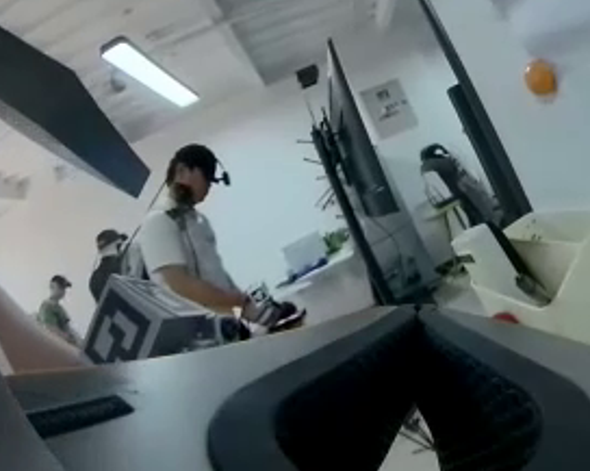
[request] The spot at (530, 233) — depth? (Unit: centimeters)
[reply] 28.6
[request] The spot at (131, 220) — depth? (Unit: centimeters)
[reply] 375.2
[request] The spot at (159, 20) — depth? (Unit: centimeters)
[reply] 233.2
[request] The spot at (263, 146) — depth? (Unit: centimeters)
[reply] 363.8
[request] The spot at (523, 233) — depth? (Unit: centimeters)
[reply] 28.9
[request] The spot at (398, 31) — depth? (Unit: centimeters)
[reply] 313.6
